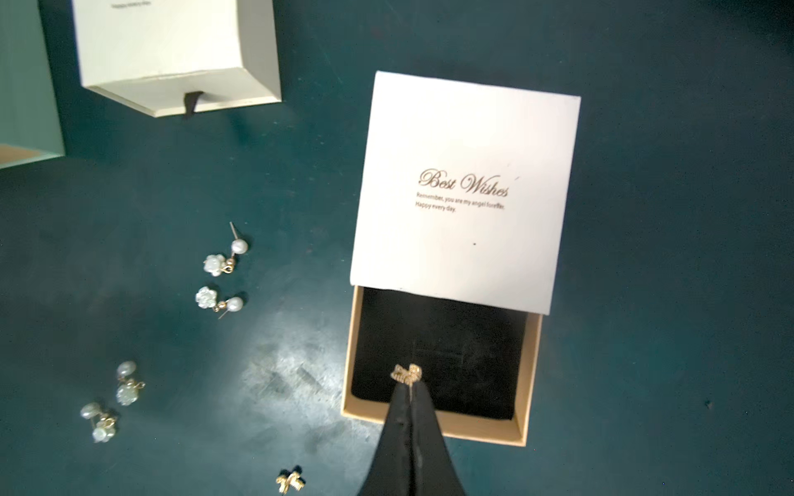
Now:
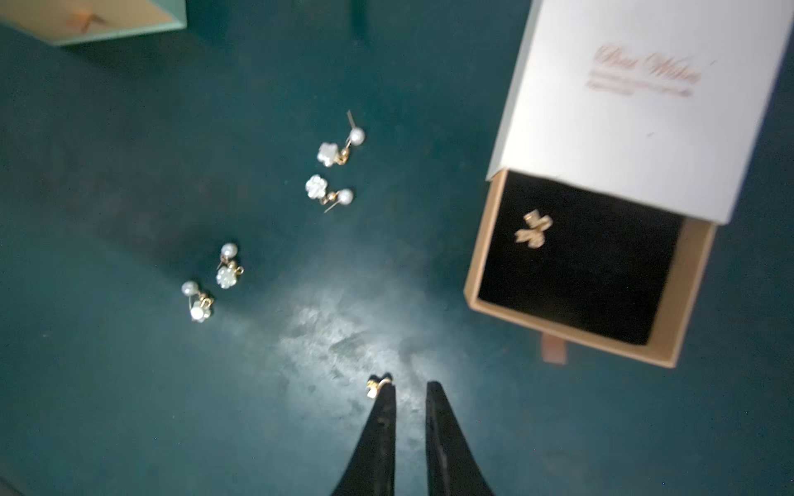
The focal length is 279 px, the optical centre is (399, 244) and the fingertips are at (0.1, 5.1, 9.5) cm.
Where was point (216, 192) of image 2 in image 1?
[109, 311]
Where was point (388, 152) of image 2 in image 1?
[273, 256]
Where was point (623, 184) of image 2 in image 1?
[458, 289]
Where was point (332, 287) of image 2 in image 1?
[233, 392]
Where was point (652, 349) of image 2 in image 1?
[512, 425]
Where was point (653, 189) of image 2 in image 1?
[484, 292]
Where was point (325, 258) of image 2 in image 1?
[224, 362]
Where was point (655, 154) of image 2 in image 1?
[481, 261]
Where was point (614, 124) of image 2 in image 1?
[442, 237]
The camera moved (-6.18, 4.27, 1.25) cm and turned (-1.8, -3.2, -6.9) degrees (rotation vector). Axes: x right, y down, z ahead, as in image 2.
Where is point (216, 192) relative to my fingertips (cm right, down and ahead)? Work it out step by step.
In image 1: (109, 311)
Lens distortion: small
Corrected for the turn = (109, 311) rotated by (1.8, 3.2, 6.9) degrees = (136, 266)
Disparity in x = 136 - 216 = -80 px
Pixels from centre = 136 - 399 = -263 px
Depth = (focal length × move right - pixels from centre × move ahead) / disparity = (279 × (-6.18) - (-263) × 1.25) / (-80) = (-1724.22 - (-328.75)) / (-80) = -1395.47 / (-80) = 17.4 cm
Right of the camera ≈ -11.5 cm
Down from the camera ≈ -3.1 cm
From the fingertips = (right, down, depth) - fingertips = (-11.5, -3.1, 17.4) - (0.1, 5.1, 9.5) = (-11.6, -8.2, 7.9) cm
Between the fingers? no
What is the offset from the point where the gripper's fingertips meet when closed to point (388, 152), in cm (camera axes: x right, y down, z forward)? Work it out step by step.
In image 1: (273, 256)
Lens distortion: small
Corrected for the turn = (273, 256) rotated by (1.8, 3.2, 6.9) degrees = (291, 233)
Disparity in x = 291 - 388 = -97 px
Pixels from centre = 291 - 399 = -108 px
Depth = (focal length × move right - pixels from centre × move ahead) / disparity = (279 × (-6.18) - (-108) × 1.25) / (-97) = (-1724.22 - (-135)) / (-97) = -1589.22 / (-97) = 16.4 cm
Right of the camera ≈ -0.6 cm
Down from the camera ≈ -5.0 cm
From the fingertips = (right, down, depth) - fingertips = (-0.6, -5.0, 16.4) - (0.1, 5.1, 9.5) = (-0.7, -10.1, 6.9) cm
Between the fingers? no
